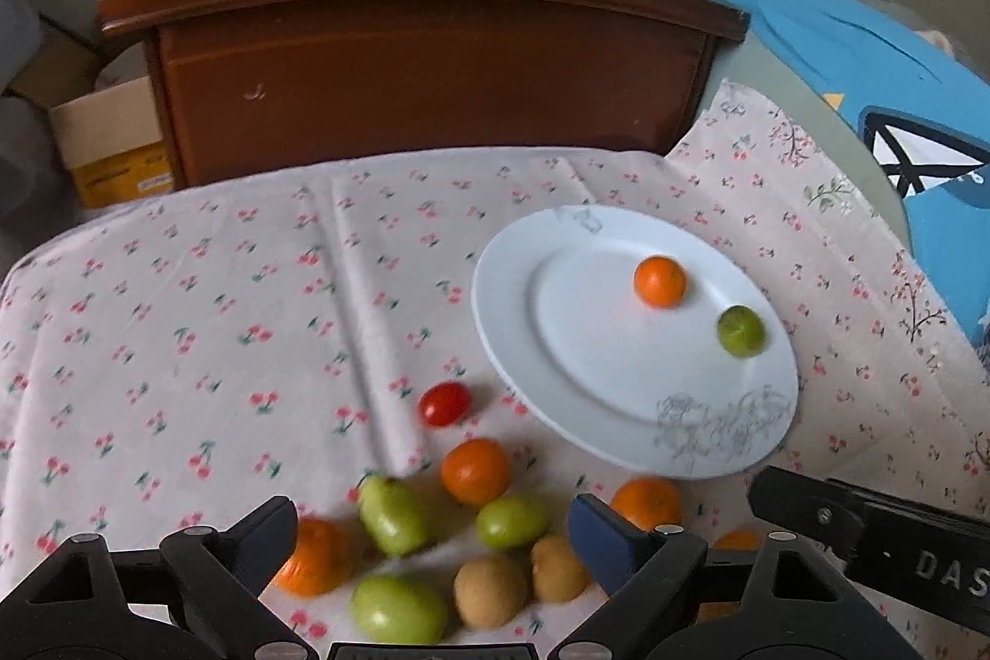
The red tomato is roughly 1.0 inches across.
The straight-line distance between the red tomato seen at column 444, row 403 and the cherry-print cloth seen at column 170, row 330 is 6.3 inches.
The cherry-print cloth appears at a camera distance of 10.4 inches.
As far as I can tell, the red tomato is 9.2 inches from the camera.
